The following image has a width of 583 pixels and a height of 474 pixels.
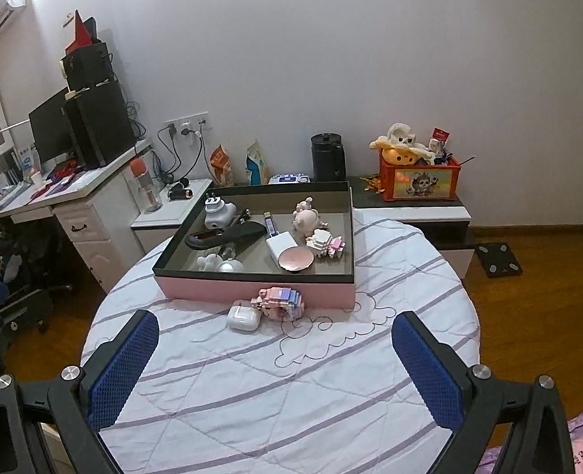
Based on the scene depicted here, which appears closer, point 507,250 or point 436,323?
point 436,323

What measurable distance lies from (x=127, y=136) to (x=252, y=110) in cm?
63.7

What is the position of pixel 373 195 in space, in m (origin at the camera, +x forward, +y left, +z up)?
(1.150, -0.349, 0.174)

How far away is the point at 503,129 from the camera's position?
1021mm

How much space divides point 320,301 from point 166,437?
250 millimetres

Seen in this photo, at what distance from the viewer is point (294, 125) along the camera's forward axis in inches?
47.08

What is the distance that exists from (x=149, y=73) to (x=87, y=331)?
1.432 metres

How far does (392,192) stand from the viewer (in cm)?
107.9

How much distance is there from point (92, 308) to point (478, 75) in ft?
7.920

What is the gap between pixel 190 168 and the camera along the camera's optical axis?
136.9 centimetres

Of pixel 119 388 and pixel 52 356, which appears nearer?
pixel 119 388

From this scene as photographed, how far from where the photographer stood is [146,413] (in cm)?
24.5

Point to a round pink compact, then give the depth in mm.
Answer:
[297, 260], 352 mm

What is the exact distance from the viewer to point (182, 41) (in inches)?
38.22

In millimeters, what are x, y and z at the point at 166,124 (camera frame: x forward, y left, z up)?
(1235, 630, 575)

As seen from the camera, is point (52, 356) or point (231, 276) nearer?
point (231, 276)

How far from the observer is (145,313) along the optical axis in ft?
0.321

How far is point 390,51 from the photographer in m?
0.931
